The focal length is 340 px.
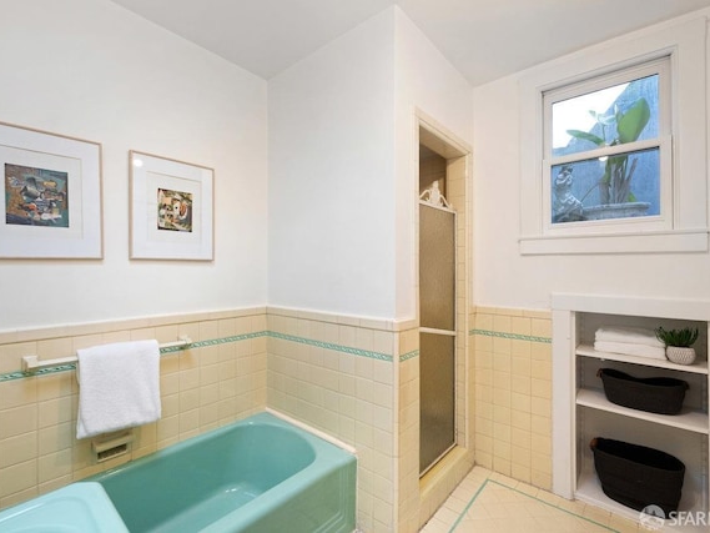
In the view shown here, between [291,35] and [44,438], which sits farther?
[291,35]

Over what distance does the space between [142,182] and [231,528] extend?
1523 mm

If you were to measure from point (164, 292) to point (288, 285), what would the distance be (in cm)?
67

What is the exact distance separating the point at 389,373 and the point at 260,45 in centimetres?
184

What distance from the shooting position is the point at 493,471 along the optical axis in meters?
2.18

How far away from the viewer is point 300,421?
1.94 meters

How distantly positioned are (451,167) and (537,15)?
86 centimetres

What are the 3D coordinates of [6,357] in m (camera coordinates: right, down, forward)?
(-1.33, 0.35, 1.26)

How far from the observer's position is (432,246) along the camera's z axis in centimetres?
197

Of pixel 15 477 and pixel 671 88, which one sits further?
pixel 671 88

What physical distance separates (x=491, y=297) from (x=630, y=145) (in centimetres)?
108

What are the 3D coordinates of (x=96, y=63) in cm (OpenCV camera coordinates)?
(-115, -90, 147)

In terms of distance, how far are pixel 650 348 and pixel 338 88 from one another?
2045 mm

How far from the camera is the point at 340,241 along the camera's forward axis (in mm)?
1778

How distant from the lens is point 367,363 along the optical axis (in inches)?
65.3

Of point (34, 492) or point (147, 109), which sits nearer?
point (34, 492)

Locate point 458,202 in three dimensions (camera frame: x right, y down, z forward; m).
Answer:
(0.67, -0.42, 2.24)

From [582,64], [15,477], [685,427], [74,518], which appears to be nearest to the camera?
[74,518]

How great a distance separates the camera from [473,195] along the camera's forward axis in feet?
7.43

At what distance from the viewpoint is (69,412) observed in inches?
55.1

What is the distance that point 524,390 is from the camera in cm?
208

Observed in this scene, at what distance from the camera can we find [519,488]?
2013mm

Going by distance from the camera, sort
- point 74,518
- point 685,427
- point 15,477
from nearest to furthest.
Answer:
1. point 74,518
2. point 15,477
3. point 685,427
